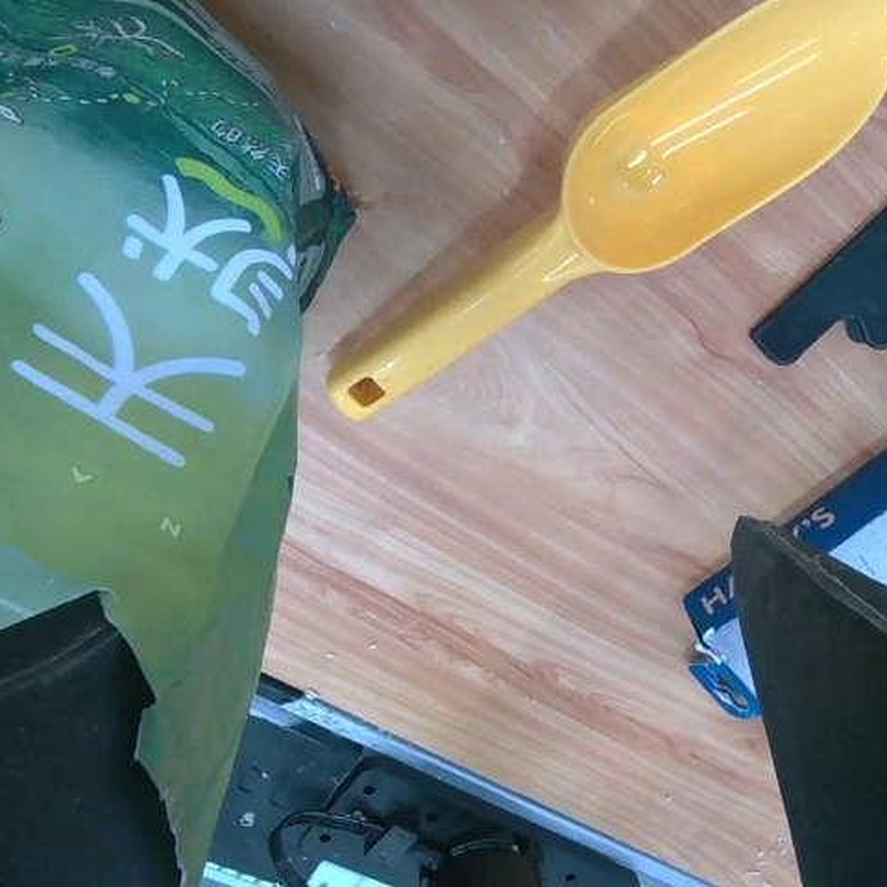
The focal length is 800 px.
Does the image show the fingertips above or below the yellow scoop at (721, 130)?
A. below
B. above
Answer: A
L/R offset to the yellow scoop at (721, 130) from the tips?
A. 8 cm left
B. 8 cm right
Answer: B
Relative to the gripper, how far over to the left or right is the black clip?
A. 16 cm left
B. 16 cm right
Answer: B
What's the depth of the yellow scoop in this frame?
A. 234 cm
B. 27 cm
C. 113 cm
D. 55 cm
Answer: B
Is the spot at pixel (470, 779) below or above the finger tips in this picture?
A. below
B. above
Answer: A
